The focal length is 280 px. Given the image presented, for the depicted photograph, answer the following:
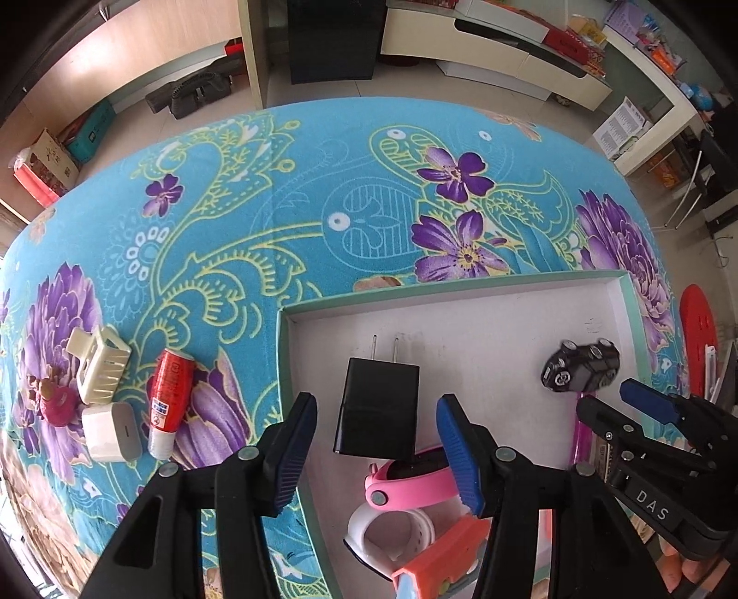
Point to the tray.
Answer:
[626, 295]

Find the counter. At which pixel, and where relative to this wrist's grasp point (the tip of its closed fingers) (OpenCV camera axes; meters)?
[324, 185], offset (-0.036, -0.135, 0.054)

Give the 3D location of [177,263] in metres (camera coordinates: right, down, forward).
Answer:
(-0.140, -0.044, 0.163)

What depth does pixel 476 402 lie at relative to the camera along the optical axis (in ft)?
0.555

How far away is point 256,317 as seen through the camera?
0.168 m

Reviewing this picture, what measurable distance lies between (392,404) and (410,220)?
0.125 metres

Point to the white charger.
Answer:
[113,431]

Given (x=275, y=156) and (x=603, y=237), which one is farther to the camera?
(x=603, y=237)

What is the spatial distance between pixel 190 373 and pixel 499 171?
0.288 metres

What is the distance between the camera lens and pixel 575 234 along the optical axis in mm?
208

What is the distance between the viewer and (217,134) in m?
0.182

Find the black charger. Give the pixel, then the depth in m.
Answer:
(377, 407), 0.137 m

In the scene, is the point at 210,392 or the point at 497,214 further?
the point at 497,214

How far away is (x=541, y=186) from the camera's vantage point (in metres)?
0.212

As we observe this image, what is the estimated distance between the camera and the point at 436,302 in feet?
0.587

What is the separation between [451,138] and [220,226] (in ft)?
0.682

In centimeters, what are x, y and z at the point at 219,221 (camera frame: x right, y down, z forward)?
(-11.0, -7.4, 17.1)

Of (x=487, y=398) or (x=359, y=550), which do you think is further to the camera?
(x=487, y=398)

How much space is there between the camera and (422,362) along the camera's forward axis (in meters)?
0.171

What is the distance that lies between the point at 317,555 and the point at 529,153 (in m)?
0.370

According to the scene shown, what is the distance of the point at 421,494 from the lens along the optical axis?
0.110 m
